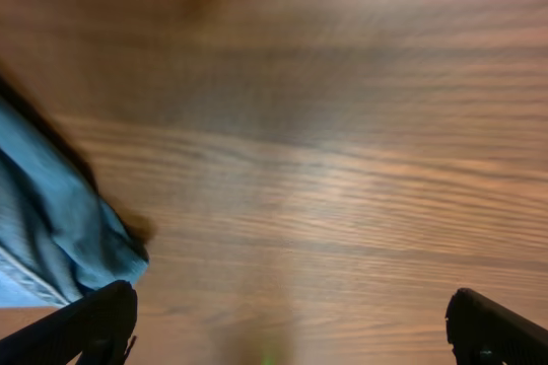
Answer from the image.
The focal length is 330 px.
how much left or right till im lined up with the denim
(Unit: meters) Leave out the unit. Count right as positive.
-0.120
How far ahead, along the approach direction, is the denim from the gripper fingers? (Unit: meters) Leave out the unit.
0.061
